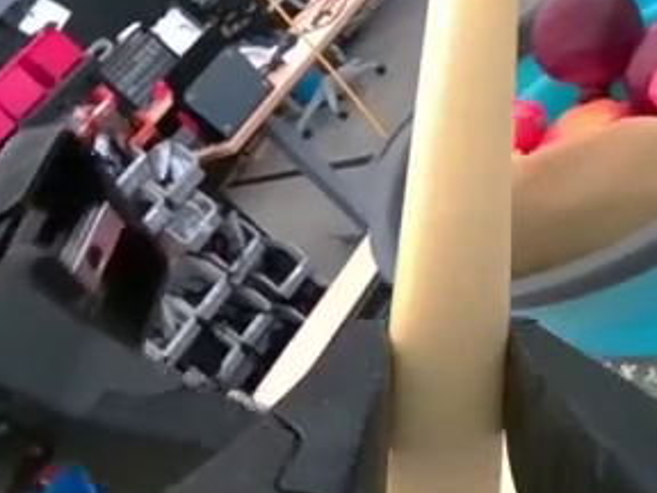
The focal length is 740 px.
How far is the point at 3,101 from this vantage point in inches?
79.44

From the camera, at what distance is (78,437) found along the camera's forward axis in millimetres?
139

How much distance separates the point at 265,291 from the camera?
2.378m

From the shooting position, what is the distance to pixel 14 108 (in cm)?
202.8

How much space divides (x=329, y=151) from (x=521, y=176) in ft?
12.039

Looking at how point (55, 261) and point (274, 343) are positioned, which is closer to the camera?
point (55, 261)

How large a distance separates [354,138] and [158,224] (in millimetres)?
1753

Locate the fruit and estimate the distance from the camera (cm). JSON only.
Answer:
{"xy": [621, 53], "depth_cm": 29.0}

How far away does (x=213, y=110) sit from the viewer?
2258 mm

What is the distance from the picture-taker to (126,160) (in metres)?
2.176

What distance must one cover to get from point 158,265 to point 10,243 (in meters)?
0.049

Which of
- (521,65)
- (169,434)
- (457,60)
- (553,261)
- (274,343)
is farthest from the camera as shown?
(274,343)

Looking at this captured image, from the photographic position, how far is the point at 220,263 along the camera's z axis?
2.313m

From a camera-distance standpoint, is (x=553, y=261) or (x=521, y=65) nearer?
(x=553, y=261)

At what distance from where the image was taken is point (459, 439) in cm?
10.2

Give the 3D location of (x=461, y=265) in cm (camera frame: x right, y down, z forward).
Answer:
(1.8, 0.3, 9.7)

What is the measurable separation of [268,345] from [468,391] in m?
2.266

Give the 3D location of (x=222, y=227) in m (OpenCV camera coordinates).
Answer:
(-0.323, -0.062, 2.303)

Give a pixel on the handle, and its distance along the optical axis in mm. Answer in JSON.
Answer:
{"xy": [448, 220], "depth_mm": 96}
